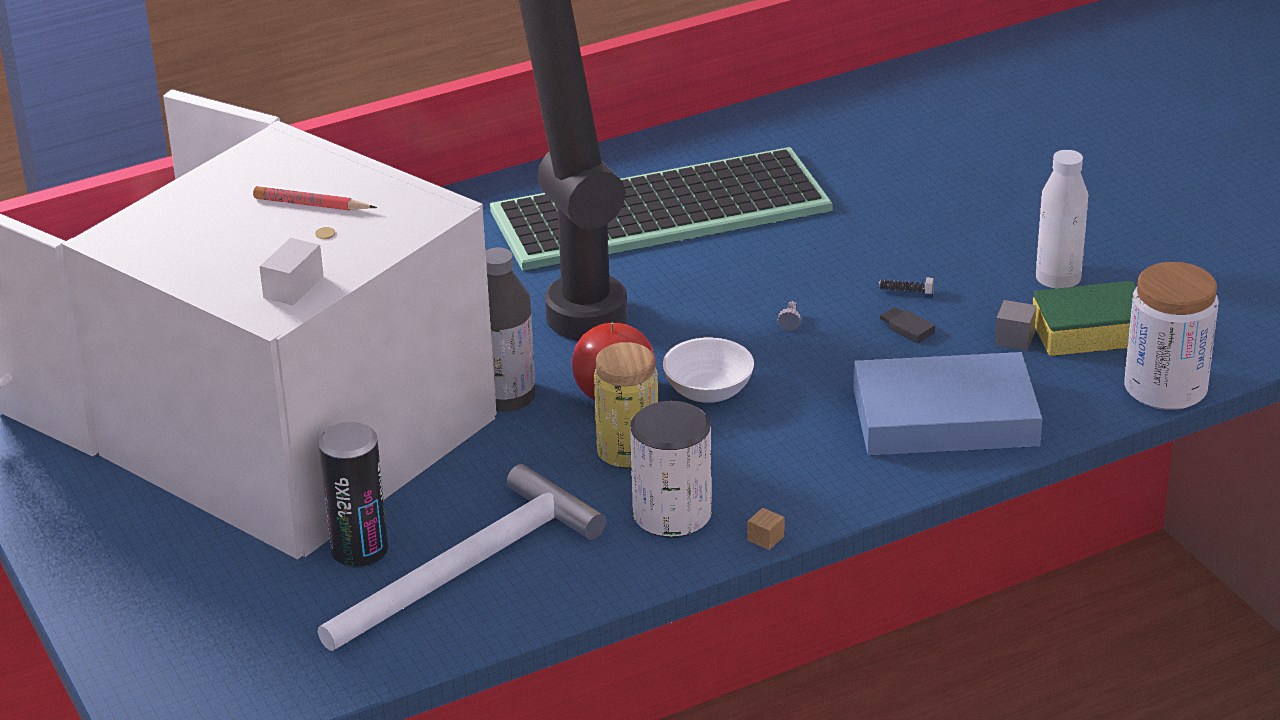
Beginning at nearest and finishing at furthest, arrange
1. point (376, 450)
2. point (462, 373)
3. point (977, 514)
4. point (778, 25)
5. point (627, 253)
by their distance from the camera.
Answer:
point (376, 450), point (462, 373), point (627, 253), point (778, 25), point (977, 514)

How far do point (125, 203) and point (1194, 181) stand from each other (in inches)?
46.57

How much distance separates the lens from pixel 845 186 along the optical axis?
9.675 ft

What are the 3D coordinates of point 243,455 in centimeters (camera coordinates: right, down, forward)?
(-36.4, 8.8, 239.9)

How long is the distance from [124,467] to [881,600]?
144.5 centimetres

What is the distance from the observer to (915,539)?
3662mm

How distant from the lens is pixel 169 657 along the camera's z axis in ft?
7.598

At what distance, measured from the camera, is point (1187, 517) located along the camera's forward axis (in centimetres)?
384.6

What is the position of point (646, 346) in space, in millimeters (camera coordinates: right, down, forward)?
(6, -13, 2586)

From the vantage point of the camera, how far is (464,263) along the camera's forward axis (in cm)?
246.9

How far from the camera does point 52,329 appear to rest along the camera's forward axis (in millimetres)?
2490

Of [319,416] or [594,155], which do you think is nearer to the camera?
[319,416]

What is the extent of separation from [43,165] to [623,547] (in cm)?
191.2

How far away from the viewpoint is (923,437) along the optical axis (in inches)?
99.43

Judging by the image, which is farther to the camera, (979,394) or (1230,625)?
(1230,625)

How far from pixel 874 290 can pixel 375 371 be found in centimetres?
61.5

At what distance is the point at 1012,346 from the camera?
8.785 feet
